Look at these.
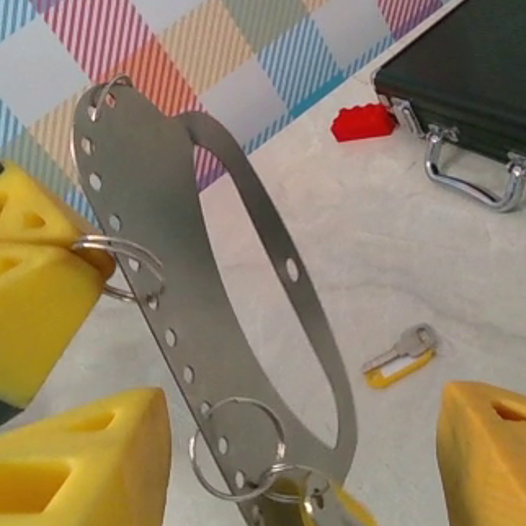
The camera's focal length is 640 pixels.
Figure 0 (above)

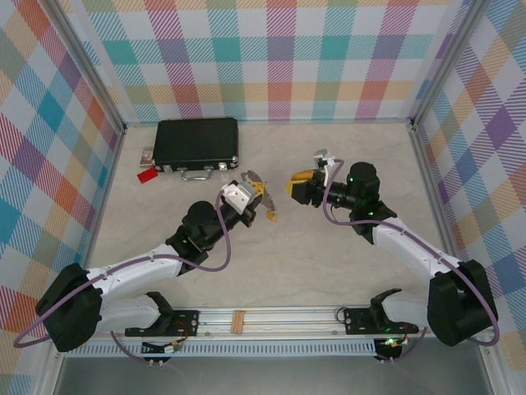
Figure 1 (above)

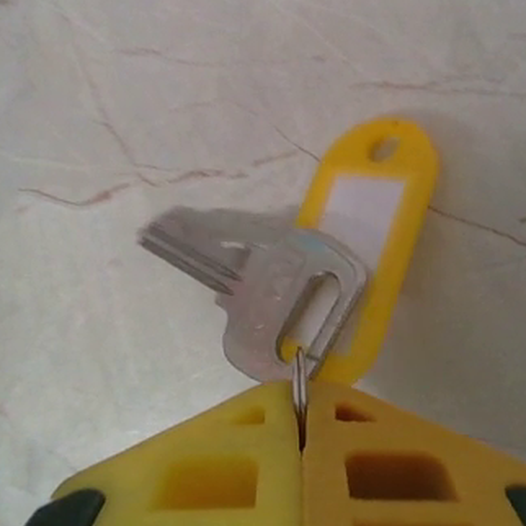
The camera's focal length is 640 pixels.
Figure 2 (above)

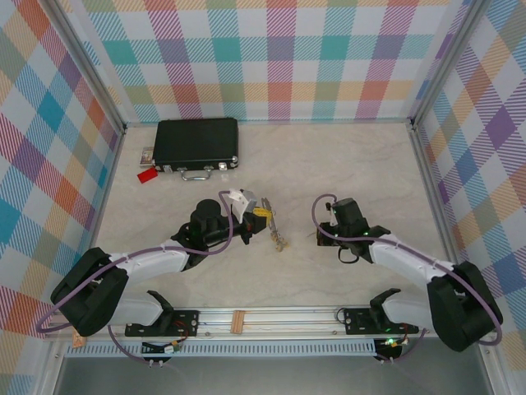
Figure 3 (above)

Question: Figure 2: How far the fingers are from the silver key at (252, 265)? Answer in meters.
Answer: Around 0.028 m

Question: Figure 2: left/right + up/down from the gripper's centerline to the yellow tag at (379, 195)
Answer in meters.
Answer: Right 0.013 m / up 0.023 m

